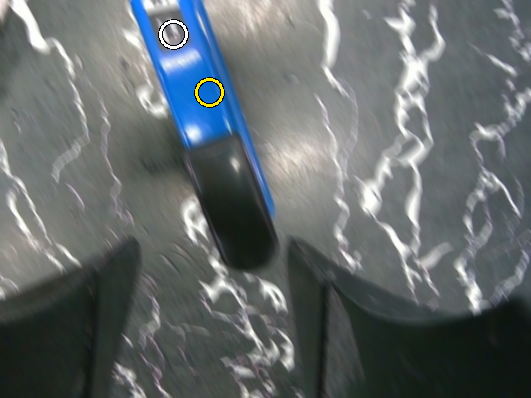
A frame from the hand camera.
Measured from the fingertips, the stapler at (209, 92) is 62 millimeters away.
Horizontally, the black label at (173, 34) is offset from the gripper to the left.
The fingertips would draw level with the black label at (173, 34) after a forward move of 57 millimeters.
